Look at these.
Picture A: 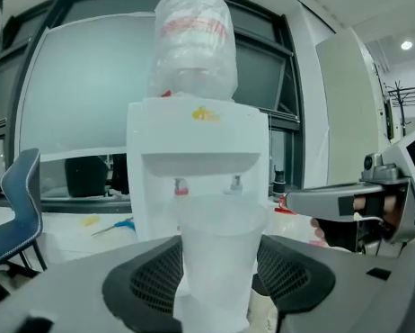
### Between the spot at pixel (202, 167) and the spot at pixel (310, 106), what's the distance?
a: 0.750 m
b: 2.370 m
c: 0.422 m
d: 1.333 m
d

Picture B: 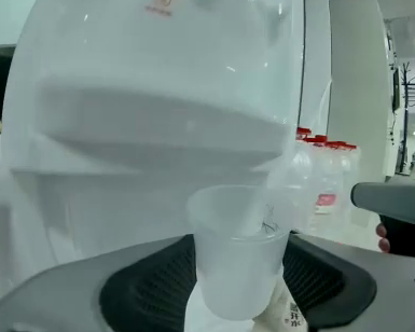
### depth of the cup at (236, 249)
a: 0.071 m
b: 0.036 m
a

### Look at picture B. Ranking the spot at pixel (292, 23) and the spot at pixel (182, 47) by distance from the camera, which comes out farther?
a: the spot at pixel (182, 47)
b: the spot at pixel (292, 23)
b

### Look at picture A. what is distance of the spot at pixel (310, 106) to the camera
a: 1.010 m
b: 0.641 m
a

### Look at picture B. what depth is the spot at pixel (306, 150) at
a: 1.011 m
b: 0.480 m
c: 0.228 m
b

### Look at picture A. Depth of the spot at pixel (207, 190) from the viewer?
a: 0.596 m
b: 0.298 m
b

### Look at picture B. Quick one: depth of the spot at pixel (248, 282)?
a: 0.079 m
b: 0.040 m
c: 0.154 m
a

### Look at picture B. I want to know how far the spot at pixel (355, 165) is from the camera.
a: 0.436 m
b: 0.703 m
b

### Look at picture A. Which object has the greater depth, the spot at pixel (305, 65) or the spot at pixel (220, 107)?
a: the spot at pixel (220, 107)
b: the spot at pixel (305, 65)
b

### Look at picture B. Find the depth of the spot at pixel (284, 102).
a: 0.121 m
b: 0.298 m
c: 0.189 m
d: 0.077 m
c

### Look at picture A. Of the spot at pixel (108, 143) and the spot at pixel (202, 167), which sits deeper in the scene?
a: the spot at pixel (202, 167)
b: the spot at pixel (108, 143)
b

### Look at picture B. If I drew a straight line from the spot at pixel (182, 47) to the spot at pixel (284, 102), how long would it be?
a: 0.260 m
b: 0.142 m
b

